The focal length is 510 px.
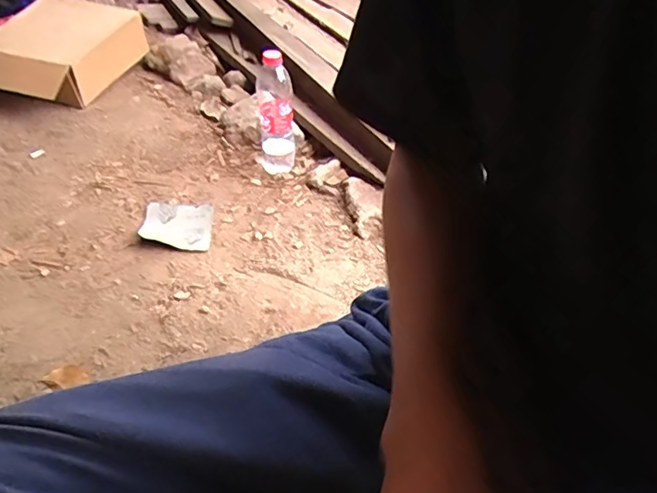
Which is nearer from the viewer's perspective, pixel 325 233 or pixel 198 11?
pixel 325 233

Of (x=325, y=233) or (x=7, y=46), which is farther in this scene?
(x=7, y=46)

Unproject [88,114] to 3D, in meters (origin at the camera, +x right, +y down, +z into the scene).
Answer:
(-0.520, -0.286, 1.115)

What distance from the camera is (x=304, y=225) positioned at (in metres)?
0.895

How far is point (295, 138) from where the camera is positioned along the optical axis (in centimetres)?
103.9

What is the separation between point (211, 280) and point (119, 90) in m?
0.662

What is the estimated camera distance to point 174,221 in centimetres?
87.9

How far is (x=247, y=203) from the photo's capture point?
94.0cm

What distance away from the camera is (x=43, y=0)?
1.206m

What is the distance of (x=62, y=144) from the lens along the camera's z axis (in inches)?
40.57

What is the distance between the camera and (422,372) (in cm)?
28.9

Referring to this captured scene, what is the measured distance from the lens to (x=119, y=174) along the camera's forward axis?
38.91 inches

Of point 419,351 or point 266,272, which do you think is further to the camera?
point 266,272

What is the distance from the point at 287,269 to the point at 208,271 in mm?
124

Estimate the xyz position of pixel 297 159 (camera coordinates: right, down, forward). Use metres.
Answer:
(-0.061, -0.173, 1.025)

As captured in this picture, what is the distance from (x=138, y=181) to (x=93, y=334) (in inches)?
14.08

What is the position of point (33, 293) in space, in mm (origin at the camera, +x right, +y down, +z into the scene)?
(-437, 69, 762)

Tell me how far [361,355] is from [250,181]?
677mm

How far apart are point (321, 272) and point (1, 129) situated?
74.4cm

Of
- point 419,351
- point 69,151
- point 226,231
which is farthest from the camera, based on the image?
point 69,151

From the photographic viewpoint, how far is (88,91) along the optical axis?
3.661ft

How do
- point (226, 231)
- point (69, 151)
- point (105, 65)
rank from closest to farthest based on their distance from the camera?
point (226, 231) < point (69, 151) < point (105, 65)

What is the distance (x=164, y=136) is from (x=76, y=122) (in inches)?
7.44
